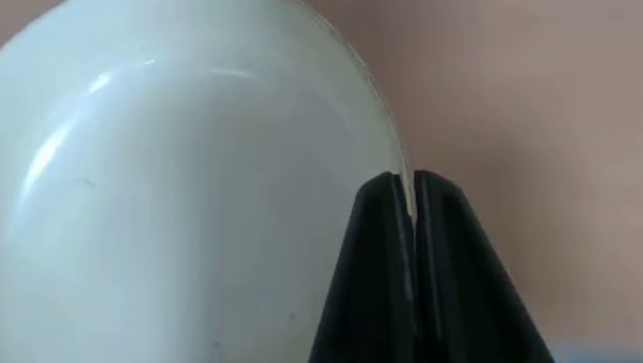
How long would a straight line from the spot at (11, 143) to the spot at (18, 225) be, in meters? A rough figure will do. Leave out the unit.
0.02
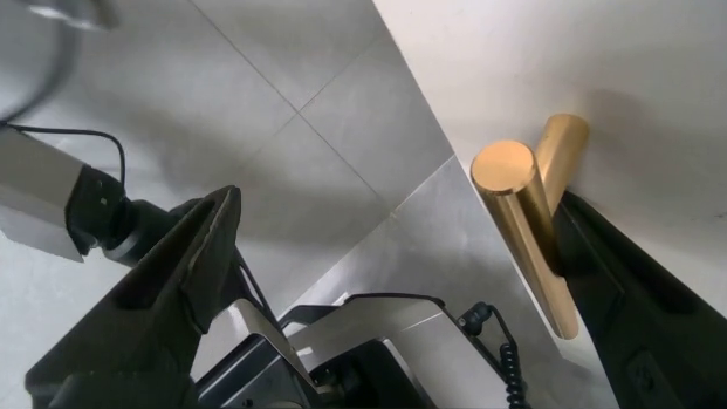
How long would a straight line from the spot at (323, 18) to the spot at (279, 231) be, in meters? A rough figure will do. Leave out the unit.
0.41
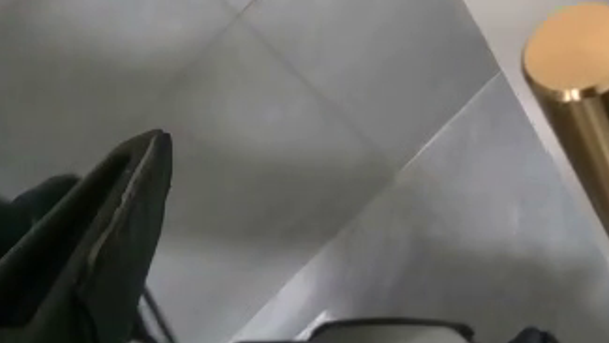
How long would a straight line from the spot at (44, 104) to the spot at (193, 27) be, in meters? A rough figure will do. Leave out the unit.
0.15
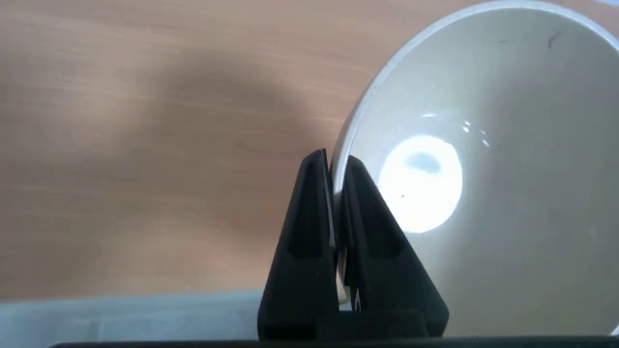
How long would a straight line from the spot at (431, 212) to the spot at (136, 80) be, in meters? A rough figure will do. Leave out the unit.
0.22
